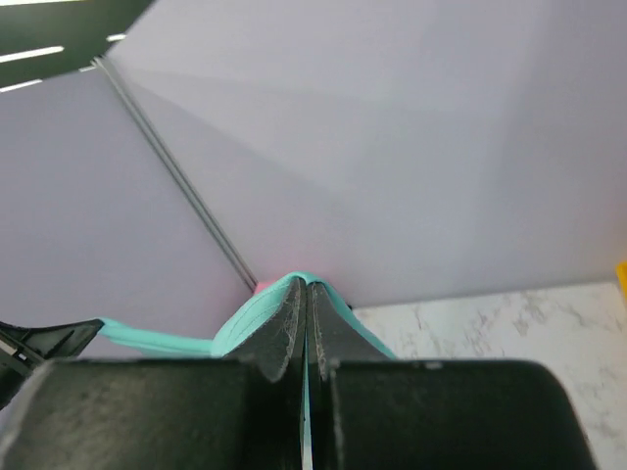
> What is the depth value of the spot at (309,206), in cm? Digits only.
99.2
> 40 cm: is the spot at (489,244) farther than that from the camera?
yes
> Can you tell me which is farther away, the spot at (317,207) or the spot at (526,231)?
spot at (317,207)
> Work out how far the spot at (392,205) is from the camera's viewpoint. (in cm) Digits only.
88.6
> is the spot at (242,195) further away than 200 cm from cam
no
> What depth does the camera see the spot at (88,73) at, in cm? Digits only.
93.8
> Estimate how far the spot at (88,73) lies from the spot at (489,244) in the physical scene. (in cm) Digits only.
103.6
